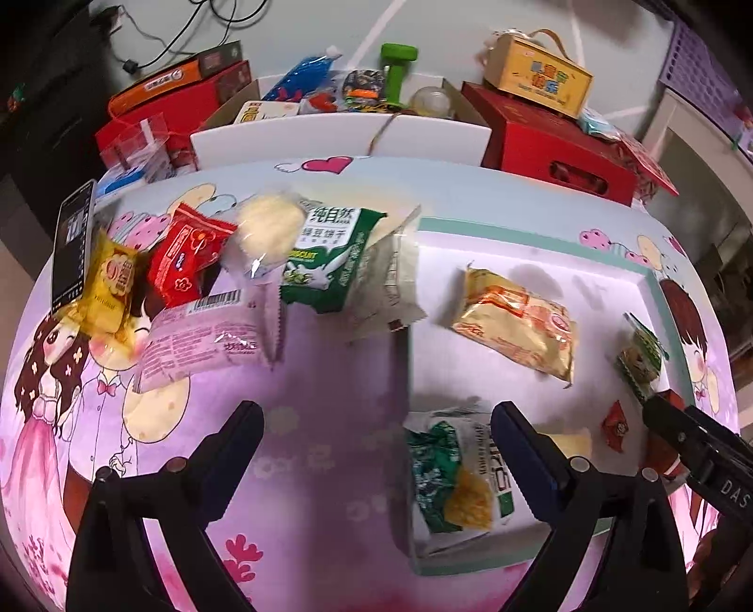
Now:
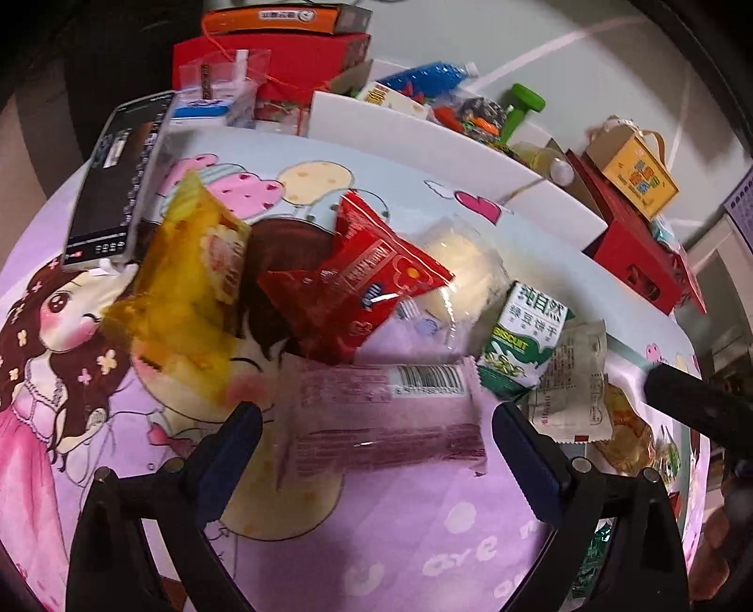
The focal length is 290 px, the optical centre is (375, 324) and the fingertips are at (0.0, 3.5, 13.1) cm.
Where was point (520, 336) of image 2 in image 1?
[311, 249]
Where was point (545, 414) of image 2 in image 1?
[352, 310]
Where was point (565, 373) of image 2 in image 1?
[371, 267]
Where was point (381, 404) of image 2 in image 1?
[178, 322]
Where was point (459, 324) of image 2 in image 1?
[262, 260]
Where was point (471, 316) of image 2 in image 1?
[277, 250]
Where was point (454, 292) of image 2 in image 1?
[248, 237]
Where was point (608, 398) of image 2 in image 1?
[465, 282]
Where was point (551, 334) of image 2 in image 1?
[340, 236]
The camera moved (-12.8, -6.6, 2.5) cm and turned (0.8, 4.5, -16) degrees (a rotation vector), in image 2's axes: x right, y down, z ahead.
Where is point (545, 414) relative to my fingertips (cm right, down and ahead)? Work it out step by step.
Same point in image 1: (352, 310)
Lens distortion: too large to triangulate
Depth by eye ≈ 14.9 cm
Right of the camera ≈ 10.4 cm
Down from the camera ≈ 5.6 cm
From the fingertips = (right, down, depth) − fingertips = (10.4, 5.6, 14.9) − (0.0, 3.5, 13.1) = (10.4, 2.1, 1.8) cm
Would the fingertips close on that exact spot? no
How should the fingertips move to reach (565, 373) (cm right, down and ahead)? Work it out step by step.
Same point in image 1: (371, 267)
Lens distortion: too large to triangulate
Depth by eye ≈ 15.4 cm
Right of the camera ≈ 12.1 cm
Down from the camera ≈ 3.1 cm
From the fingertips = (right, down, depth) − fingertips = (12.1, 3.1, 15.4) − (0.0, 3.5, 13.1) = (12.1, -0.4, 2.3) cm
Would the fingertips close on that exact spot? no
